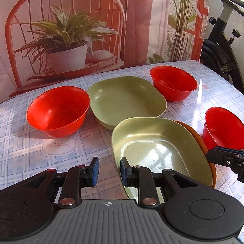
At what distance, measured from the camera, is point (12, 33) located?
10.35 inches

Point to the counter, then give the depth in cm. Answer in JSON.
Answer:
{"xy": [8, 150], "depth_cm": 20.9}

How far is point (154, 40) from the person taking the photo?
524 millimetres

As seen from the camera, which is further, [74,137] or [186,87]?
[186,87]

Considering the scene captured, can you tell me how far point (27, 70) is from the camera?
0.379 meters

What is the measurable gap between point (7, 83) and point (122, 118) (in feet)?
1.428

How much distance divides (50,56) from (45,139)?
1.020ft

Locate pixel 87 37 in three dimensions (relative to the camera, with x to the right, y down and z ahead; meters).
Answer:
(-0.109, -0.285, 0.401)

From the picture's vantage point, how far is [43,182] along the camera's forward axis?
0.068m

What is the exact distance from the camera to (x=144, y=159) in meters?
0.184

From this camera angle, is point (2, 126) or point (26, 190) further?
point (2, 126)

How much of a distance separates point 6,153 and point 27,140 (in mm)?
54

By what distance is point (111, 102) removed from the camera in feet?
0.982

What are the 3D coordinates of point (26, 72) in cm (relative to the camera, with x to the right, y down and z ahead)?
(-32.5, -17.7, 38.1)

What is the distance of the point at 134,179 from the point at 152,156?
0.316 ft

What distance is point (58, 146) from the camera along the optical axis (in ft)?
0.743

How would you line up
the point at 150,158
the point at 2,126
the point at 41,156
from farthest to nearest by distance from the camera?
the point at 2,126 > the point at 41,156 > the point at 150,158

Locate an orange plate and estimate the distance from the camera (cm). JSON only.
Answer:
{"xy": [201, 143], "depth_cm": 17.9}

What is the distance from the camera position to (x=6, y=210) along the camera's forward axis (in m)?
0.037
